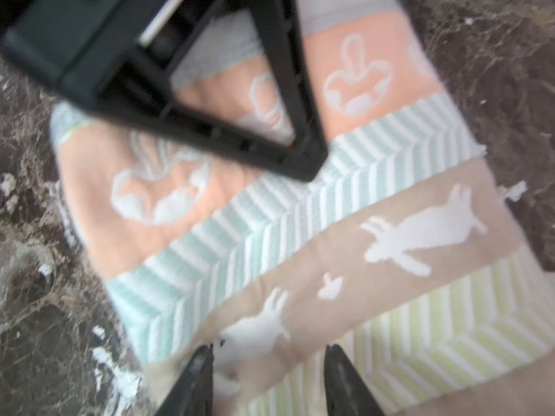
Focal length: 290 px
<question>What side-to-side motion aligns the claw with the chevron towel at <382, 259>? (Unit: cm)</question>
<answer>right: 4.4 cm</answer>
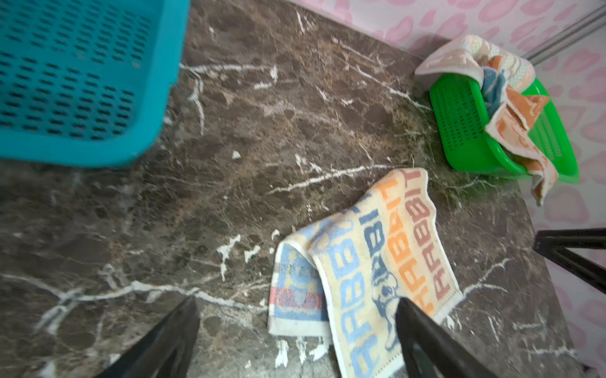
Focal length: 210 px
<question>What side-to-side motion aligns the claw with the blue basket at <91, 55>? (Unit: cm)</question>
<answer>left: 20.4 cm</answer>
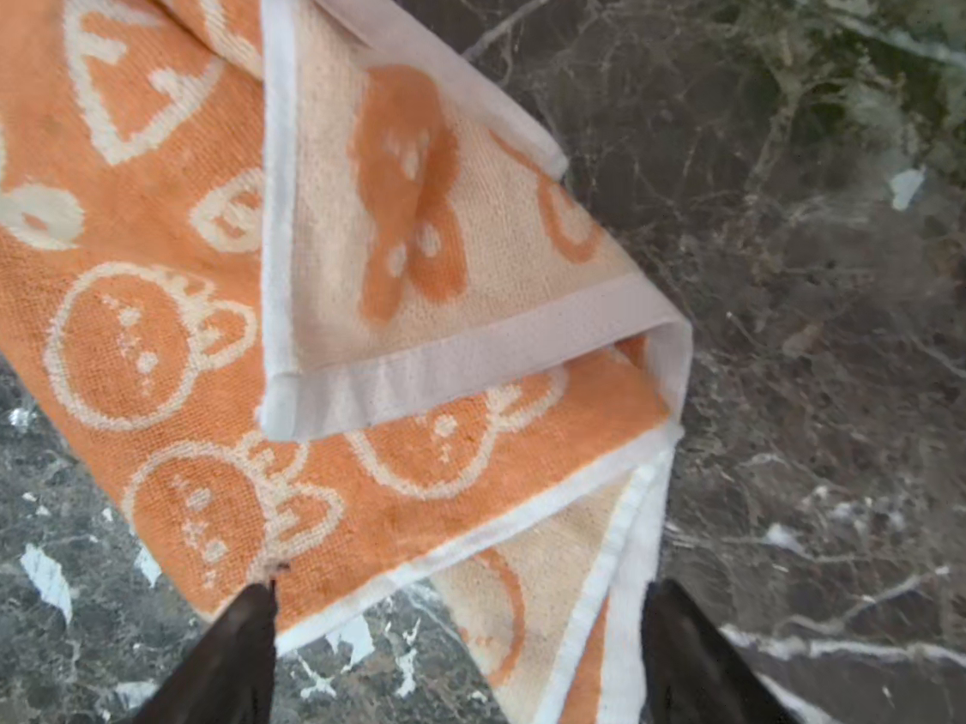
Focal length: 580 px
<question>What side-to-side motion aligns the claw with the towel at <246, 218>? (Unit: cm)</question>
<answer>left: 5.2 cm</answer>
